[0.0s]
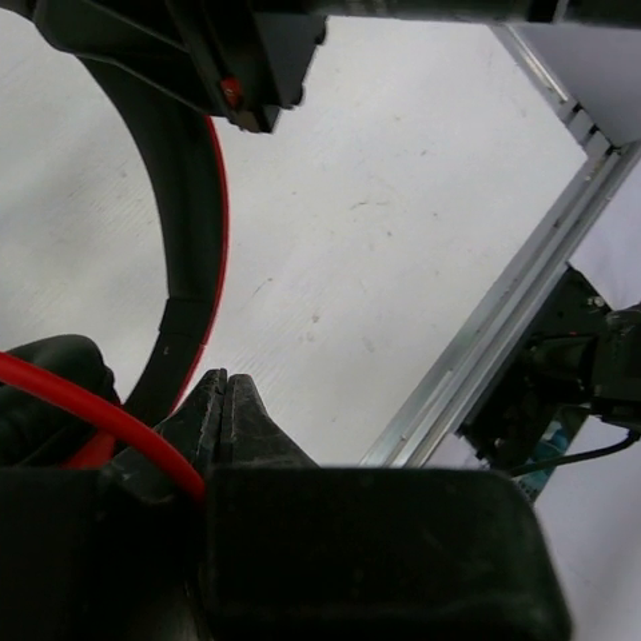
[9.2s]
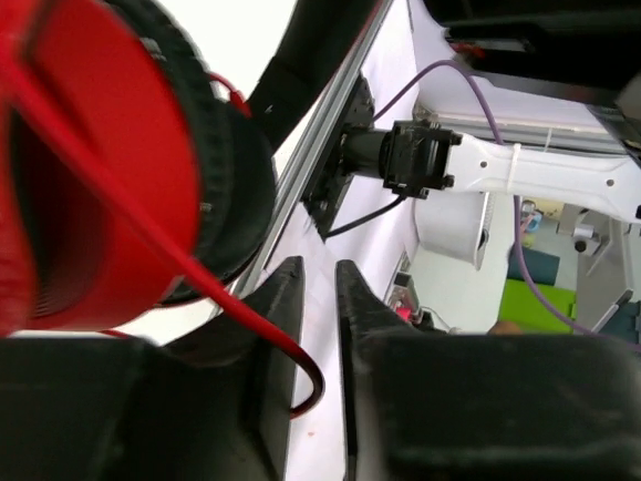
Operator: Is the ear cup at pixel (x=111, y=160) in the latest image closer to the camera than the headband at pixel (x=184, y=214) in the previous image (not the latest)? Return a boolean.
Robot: True
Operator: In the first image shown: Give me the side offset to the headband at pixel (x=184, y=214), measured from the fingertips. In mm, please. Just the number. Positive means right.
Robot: -18
